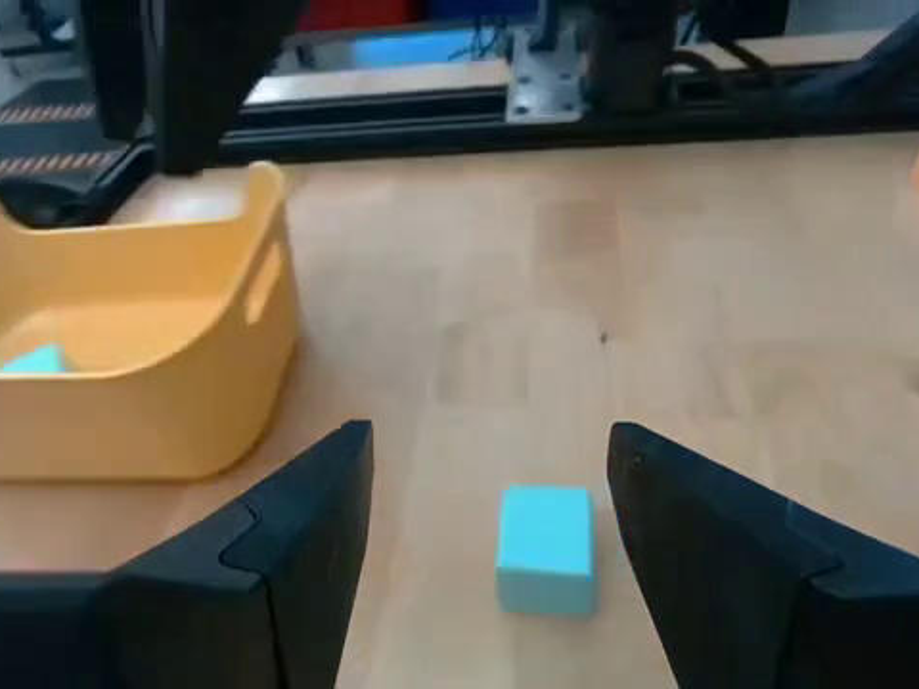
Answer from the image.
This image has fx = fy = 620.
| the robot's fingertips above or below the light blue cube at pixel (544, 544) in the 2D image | above |
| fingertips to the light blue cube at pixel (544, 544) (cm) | 9.6 |
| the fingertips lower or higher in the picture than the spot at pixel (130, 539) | higher |
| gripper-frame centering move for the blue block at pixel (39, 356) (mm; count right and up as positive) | [-195, -44] |
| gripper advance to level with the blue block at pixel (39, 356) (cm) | 16.9 |
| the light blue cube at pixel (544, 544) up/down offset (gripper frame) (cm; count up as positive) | -6.7 |
